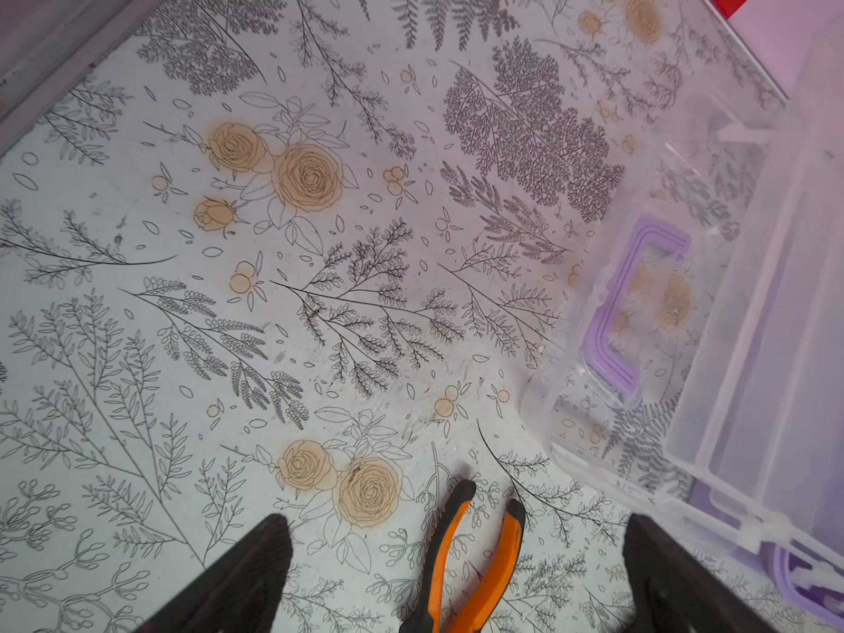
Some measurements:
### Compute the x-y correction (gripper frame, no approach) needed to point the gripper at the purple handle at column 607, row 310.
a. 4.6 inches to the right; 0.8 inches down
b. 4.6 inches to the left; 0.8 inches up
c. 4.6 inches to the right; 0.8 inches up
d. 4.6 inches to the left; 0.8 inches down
a. 4.6 inches to the right; 0.8 inches down

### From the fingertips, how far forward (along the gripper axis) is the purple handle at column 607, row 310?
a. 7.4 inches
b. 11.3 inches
a. 7.4 inches

